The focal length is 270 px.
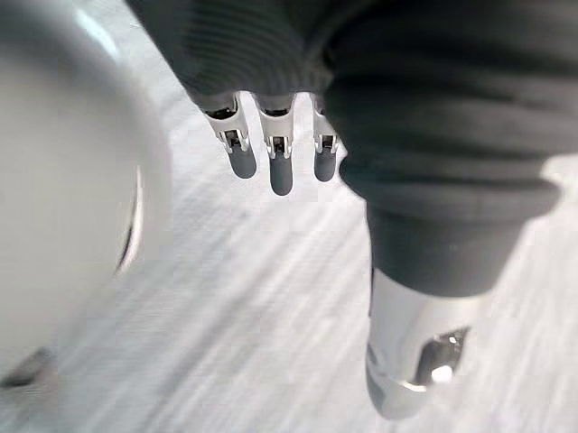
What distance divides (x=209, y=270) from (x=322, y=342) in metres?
0.335

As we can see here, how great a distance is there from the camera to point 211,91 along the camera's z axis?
83 millimetres

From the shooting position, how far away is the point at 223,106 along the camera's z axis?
0.099 metres

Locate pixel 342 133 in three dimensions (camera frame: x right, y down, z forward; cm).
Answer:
(1.0, -2.1, 6.1)

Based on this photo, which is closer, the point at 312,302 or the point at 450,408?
the point at 312,302

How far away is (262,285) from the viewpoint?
59.0cm

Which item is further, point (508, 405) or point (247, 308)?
point (508, 405)

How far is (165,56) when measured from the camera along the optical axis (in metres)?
0.067

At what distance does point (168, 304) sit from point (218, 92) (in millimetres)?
498

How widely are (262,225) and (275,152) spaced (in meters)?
0.445

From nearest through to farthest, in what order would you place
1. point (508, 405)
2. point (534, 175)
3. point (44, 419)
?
point (534, 175) < point (44, 419) < point (508, 405)

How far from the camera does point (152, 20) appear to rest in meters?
0.059

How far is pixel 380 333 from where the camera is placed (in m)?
0.074

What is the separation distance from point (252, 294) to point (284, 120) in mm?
497

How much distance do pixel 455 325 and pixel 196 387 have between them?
57.7 centimetres

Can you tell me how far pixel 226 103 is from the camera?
96 mm

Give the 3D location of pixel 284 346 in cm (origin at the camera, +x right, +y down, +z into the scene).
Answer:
(-2.6, 27.7, 61.1)

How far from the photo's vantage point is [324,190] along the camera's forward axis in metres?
0.685

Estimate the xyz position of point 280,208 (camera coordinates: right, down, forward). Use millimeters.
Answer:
(-37, -35, 619)

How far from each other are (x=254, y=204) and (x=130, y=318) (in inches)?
12.10

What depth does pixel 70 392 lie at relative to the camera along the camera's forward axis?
1.378 ft

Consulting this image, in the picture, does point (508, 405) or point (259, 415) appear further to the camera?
point (508, 405)

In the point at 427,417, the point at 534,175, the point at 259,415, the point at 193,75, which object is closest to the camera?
the point at 534,175
